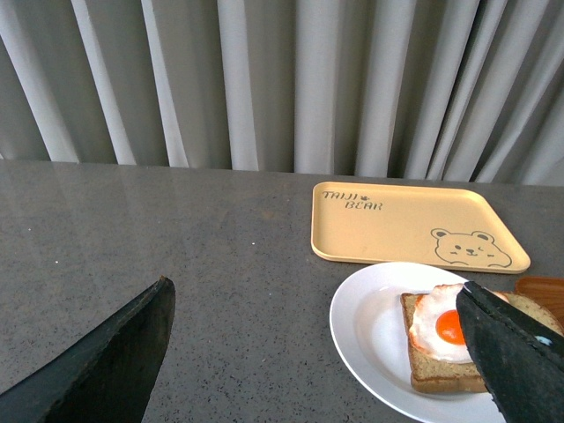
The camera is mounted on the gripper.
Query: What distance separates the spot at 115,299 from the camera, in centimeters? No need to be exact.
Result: 43 centimeters
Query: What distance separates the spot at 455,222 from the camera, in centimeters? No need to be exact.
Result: 57 centimeters
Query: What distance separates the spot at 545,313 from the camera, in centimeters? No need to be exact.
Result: 32 centimeters
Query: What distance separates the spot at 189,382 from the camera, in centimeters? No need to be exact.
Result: 34 centimeters
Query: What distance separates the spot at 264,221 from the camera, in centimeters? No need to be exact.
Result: 58 centimeters
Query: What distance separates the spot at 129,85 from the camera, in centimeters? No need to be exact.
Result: 67 centimeters
